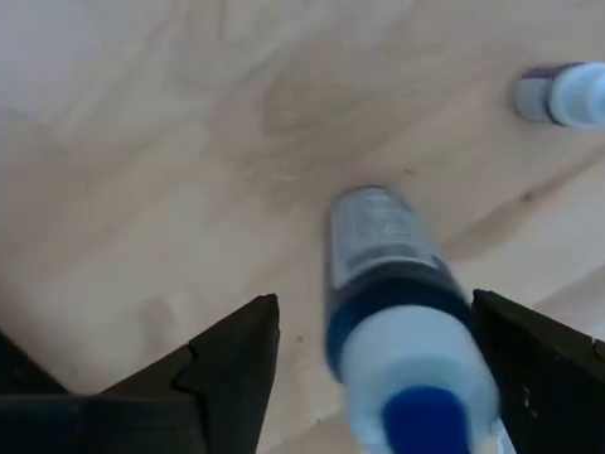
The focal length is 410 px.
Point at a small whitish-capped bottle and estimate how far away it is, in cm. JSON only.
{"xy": [582, 96], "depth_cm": 11.2}
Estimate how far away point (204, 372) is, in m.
0.064
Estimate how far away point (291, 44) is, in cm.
14.1
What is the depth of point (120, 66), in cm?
14.0
